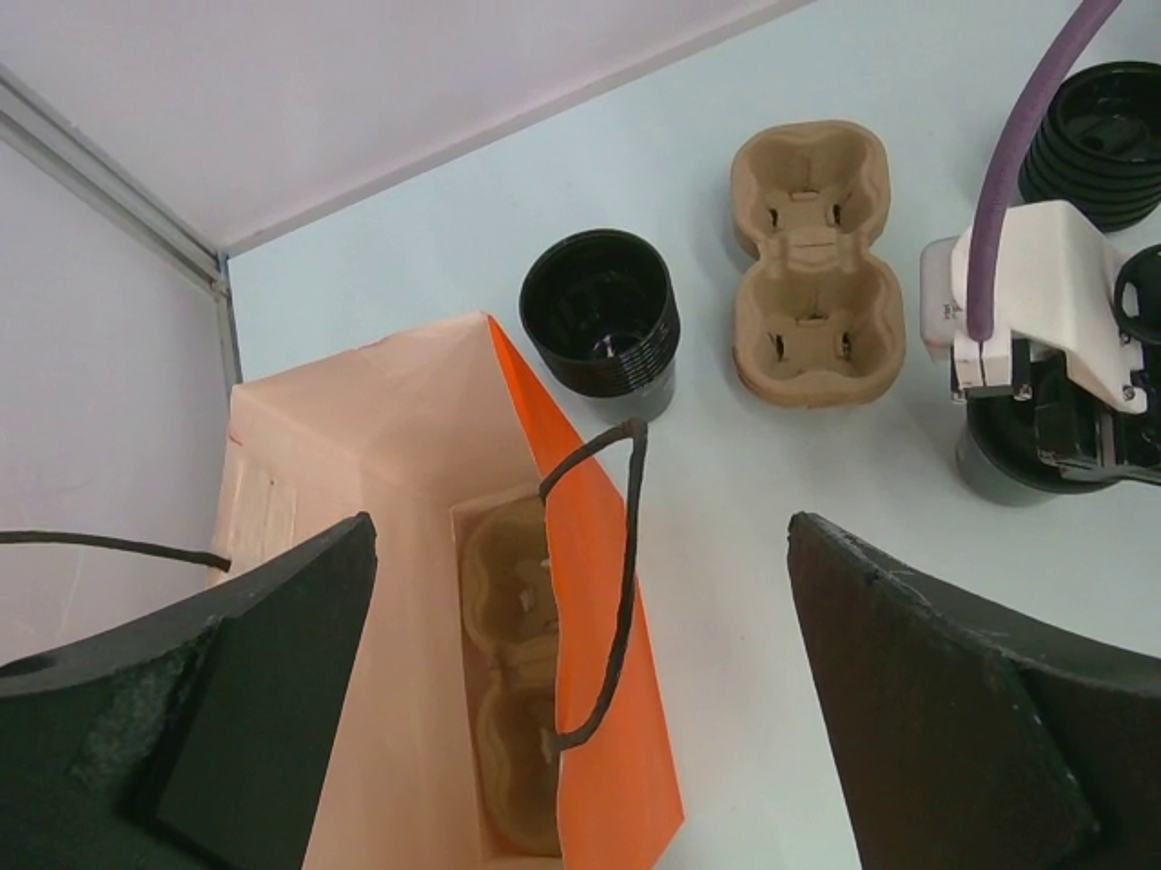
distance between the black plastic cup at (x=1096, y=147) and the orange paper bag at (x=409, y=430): 0.469 meters
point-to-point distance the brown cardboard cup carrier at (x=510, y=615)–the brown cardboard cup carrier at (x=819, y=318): 0.294 meters
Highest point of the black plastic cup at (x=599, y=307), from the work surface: 0.134 meters
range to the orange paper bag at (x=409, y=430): 0.356 meters
